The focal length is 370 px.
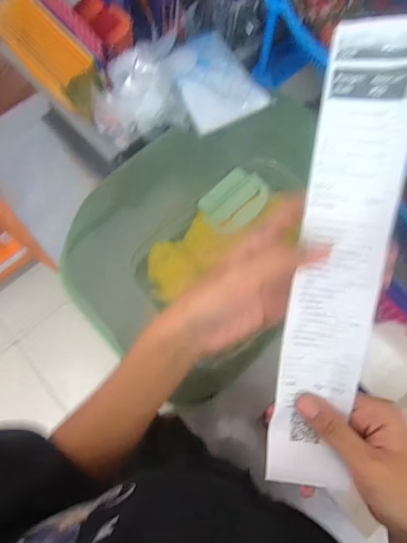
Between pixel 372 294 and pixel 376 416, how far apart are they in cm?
8.5

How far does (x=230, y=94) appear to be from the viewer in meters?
0.492

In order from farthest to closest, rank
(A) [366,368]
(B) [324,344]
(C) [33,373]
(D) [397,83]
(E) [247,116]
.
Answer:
(C) [33,373] > (A) [366,368] > (E) [247,116] > (B) [324,344] > (D) [397,83]

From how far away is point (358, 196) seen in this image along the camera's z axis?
0.775ft

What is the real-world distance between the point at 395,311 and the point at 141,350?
0.322 m

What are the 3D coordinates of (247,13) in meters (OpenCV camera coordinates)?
(0.063, -0.368, 0.521)

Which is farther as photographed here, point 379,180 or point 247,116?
point 247,116

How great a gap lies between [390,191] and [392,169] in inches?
0.52

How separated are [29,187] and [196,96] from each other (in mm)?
330

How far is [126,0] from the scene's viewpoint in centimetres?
48.0

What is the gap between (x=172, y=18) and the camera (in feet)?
1.750

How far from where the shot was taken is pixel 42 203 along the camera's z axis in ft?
2.088

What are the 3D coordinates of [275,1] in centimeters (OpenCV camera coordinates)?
(10.3, -38.3, 52.0)

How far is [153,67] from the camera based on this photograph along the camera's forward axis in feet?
1.592

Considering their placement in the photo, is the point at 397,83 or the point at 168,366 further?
the point at 168,366

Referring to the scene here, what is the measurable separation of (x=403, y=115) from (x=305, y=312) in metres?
0.135

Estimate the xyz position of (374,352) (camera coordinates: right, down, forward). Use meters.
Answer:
(0.258, 0.121, 0.550)

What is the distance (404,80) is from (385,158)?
0.145 ft

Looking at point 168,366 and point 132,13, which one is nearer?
point 168,366

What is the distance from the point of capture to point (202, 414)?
512mm

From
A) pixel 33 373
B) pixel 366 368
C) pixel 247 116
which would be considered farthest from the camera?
pixel 33 373

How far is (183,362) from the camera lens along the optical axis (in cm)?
27.7

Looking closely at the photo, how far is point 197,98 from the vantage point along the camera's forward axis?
0.501 metres
